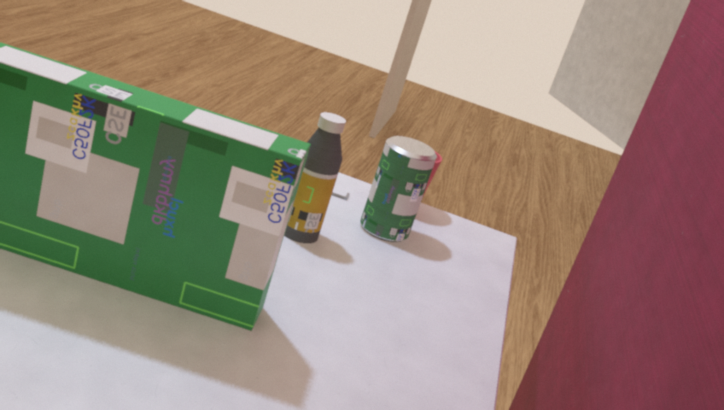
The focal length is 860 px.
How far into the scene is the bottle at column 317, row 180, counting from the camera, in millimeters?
986 millimetres
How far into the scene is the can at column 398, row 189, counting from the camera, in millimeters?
1060 millimetres
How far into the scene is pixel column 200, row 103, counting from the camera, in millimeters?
4006 millimetres
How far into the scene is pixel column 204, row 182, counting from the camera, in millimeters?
767 millimetres
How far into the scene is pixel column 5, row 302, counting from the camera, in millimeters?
745 millimetres
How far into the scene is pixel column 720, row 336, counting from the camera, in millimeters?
572 millimetres
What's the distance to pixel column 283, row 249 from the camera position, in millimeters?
988 millimetres
